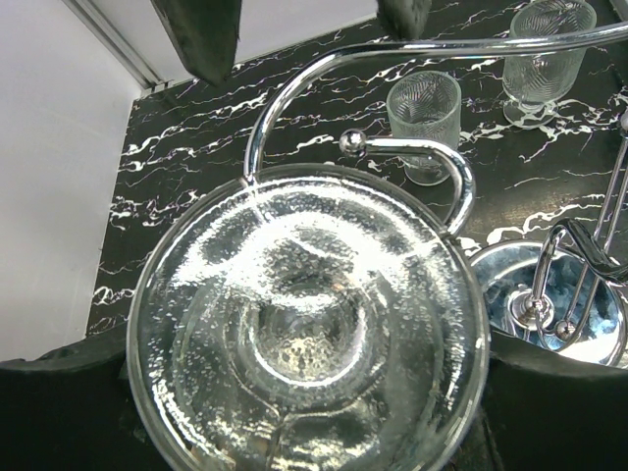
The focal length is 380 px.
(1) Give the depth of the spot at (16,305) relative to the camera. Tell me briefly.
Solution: The depth is 43.8 cm.
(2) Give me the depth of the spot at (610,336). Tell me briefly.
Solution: That's 31.5 cm.
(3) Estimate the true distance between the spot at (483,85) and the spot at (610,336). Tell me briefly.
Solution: ~31.7 cm
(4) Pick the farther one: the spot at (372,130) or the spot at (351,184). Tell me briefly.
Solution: The spot at (372,130) is the farther one.
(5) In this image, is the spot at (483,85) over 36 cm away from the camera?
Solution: yes
